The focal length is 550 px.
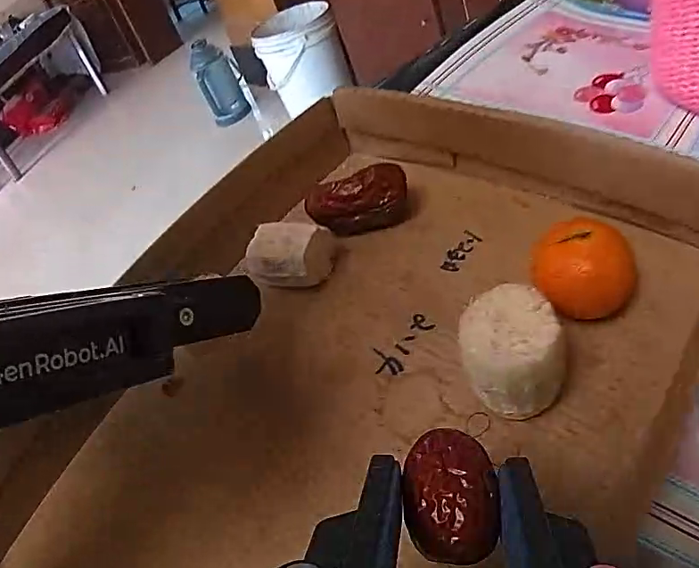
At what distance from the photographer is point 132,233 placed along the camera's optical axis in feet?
6.156

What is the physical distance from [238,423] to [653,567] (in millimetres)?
148

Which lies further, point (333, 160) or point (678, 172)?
point (333, 160)

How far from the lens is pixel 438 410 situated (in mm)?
172

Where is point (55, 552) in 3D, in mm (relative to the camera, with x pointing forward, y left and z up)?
(186, 128, -106)

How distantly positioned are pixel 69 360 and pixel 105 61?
4.310m

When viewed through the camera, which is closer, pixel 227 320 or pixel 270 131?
pixel 227 320

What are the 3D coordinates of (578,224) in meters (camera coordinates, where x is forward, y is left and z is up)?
(0.168, -0.074, 0.021)

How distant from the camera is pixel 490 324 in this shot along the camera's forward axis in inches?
5.98

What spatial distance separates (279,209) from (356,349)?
101 mm

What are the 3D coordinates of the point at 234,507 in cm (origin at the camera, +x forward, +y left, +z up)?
(17.4, 4.2, -7.5)

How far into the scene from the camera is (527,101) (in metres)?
0.284

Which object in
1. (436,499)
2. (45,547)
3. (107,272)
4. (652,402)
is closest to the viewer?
(436,499)

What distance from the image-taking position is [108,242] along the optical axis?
1.913 m

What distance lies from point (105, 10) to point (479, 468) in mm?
3978

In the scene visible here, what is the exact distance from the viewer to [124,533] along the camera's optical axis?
18.1cm

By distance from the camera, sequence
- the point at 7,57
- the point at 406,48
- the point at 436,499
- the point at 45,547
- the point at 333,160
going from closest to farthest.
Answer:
the point at 436,499 → the point at 45,547 → the point at 333,160 → the point at 406,48 → the point at 7,57

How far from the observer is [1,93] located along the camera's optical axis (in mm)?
2767

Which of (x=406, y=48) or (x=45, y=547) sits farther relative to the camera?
(x=406, y=48)

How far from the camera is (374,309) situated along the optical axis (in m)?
0.209

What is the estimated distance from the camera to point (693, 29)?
0.199 meters

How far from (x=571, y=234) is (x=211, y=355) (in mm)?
149

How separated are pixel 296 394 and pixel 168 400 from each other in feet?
0.198
